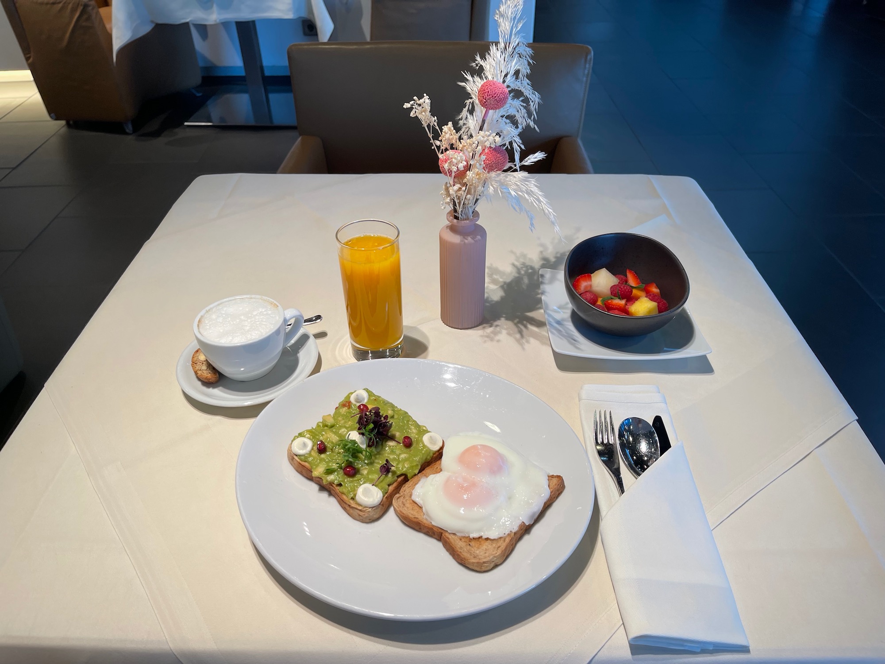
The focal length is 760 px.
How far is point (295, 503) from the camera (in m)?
0.616
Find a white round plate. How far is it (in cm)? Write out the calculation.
Pixel: (387, 542)
Endpoints: (239, 504), (592, 483)
Size in pixels = √((592 − 239)² + (504 − 483)²) = 354 px
Real size ≈ 28.0 cm
Distance = focal length × real size ÷ size in pixels = 760 × 28.0 ÷ 354 = 60.1 cm
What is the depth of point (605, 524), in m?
0.602
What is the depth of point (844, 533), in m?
0.607
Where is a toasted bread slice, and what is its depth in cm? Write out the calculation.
Pixel: (462, 543)
Endpoints: (396, 515), (524, 533)
Size in pixels = √((524 − 396)² + (533 − 515)²) = 129 px
Real size ≈ 9.7 cm
Distance = focal length × real size ÷ size in pixels = 760 × 9.7 ÷ 129 = 57.1 cm
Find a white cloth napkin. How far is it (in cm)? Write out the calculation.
Pixel: (659, 539)
Endpoints: (609, 385), (696, 650)
Size in pixels = √((696 − 609)² + (650 − 385)²) = 279 px
Real size ≈ 21.3 cm
Distance = focal length × real size ÷ size in pixels = 760 × 21.3 ÷ 279 = 58.0 cm
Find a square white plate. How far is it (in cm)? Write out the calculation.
Pixel: (610, 345)
Endpoints: (545, 315), (708, 352)
Size in pixels = √((708 − 545)² + (352 − 315)²) = 167 px
Real size ≈ 17.2 cm
Distance = focal length × real size ÷ size in pixels = 760 × 17.2 ÷ 167 = 78.3 cm
